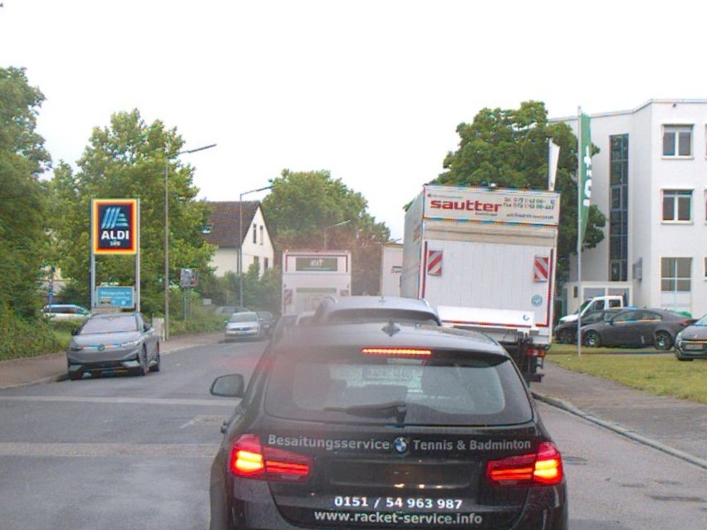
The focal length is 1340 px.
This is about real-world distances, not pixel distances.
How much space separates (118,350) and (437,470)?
86.8 ft

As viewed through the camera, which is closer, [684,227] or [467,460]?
[467,460]

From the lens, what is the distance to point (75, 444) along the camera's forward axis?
49.1 ft

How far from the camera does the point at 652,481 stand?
12802 mm

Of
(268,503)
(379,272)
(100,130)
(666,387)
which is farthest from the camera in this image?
(100,130)

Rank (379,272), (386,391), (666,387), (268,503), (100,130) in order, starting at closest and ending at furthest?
(268,503) → (386,391) → (666,387) → (379,272) → (100,130)

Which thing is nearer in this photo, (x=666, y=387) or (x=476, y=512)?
(x=476, y=512)

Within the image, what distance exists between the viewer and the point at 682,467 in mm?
14141

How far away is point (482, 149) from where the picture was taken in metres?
79.6

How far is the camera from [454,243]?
25.2 m

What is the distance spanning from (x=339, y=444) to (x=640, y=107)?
76.7 m

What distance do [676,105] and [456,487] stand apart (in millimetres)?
74860

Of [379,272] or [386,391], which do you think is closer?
[386,391]

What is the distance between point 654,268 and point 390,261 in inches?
1272

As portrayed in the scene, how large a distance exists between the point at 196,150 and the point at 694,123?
3071 centimetres

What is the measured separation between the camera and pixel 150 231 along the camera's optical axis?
235ft

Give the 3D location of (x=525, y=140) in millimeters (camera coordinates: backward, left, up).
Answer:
(-79848, -10140, 6949)

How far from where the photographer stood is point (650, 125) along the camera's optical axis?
7823 centimetres

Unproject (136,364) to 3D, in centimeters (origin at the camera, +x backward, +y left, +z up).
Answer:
(-3200, 522, -228)

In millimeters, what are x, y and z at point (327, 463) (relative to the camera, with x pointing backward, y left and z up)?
(-5950, 114, -841)

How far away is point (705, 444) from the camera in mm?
16901

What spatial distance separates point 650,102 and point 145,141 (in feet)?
94.9

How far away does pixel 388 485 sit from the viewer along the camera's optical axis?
594cm
